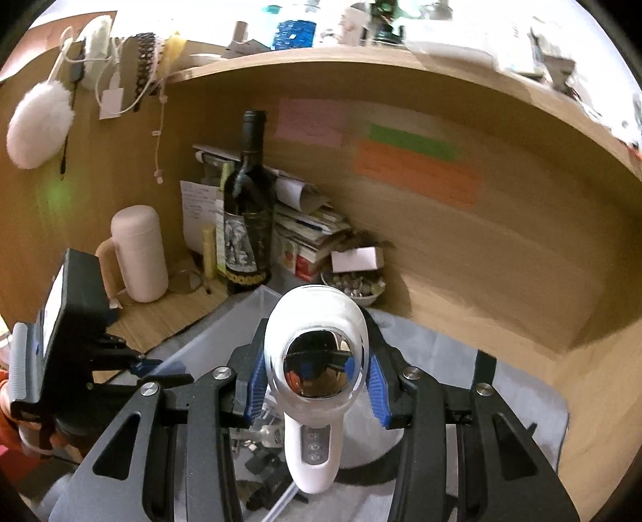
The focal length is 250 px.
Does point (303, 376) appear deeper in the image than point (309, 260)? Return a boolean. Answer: False
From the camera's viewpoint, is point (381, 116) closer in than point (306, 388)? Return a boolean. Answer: False
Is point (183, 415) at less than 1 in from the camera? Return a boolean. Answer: False
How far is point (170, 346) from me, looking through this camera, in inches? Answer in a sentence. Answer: It's 11.1 in away.
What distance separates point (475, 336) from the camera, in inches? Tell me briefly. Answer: 15.0 in or so.
